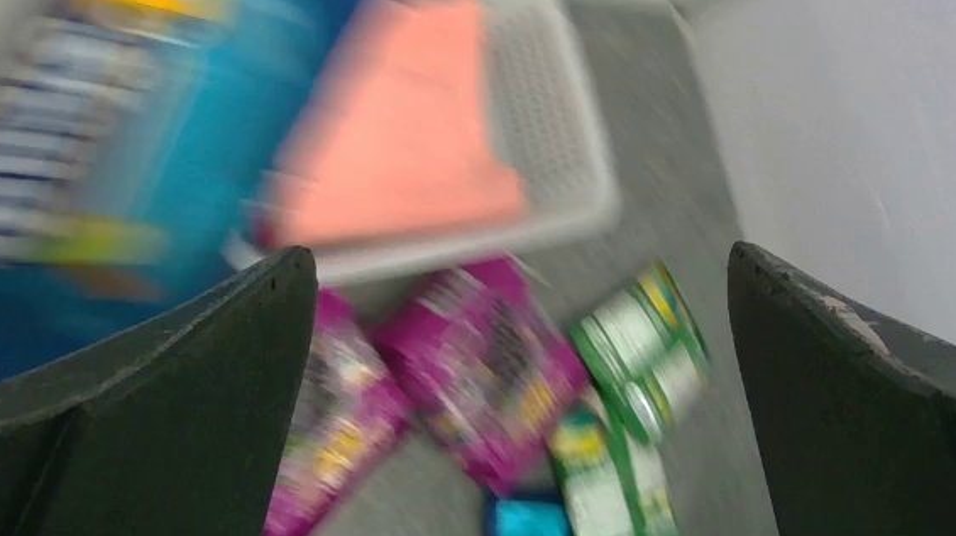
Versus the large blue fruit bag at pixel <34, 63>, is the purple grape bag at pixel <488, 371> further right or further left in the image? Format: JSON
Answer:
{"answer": "right"}
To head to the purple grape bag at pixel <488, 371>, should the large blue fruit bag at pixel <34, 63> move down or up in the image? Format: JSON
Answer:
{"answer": "down"}
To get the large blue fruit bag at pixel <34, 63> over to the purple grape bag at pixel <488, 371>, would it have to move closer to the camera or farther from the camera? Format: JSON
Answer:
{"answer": "farther"}
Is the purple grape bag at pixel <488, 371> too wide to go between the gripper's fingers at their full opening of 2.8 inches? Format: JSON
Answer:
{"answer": true}
